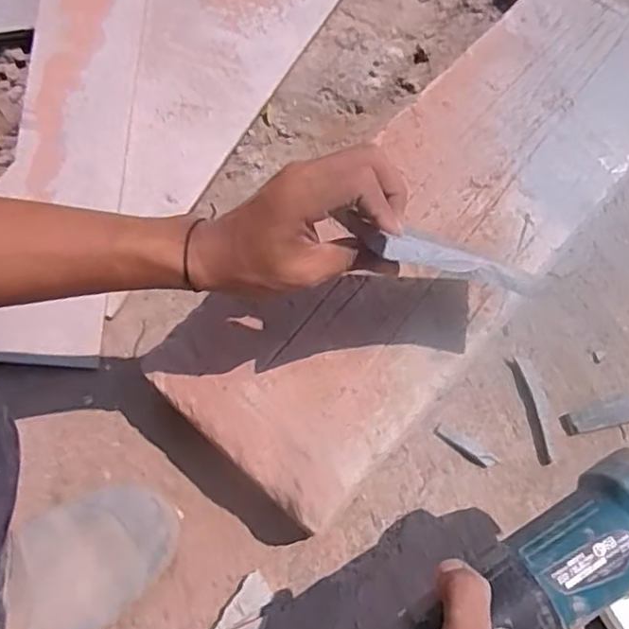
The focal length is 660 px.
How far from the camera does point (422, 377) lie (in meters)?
0.529

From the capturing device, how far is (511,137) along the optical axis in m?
0.615

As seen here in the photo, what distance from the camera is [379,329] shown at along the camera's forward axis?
1.789 ft

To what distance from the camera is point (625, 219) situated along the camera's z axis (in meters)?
0.692

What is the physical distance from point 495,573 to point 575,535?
0.049 meters

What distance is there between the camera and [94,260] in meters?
0.400

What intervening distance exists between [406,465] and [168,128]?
43.1cm

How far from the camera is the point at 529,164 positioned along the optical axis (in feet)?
1.971

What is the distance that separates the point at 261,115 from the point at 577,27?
0.346 meters

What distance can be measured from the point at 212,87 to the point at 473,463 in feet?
1.587

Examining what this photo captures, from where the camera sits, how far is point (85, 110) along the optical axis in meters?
0.692

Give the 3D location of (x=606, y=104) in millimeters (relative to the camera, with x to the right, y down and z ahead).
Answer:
(283, -203, 622)

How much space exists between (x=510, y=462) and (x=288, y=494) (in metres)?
0.224

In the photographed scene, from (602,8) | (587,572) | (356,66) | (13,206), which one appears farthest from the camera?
(356,66)

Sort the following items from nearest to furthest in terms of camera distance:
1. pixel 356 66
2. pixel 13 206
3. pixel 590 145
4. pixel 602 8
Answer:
1. pixel 13 206
2. pixel 590 145
3. pixel 602 8
4. pixel 356 66

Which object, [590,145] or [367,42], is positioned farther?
[367,42]

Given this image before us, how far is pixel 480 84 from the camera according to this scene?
0.642m

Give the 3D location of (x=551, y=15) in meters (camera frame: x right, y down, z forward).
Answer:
(0.244, -0.307, 0.666)

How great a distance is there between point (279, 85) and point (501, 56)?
245mm

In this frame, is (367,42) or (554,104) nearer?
(554,104)

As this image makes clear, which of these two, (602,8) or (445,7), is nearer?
(602,8)

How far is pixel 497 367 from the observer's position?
24.97 inches

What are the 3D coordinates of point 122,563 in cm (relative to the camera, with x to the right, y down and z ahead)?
(-15.4, 20.1, 53.6)
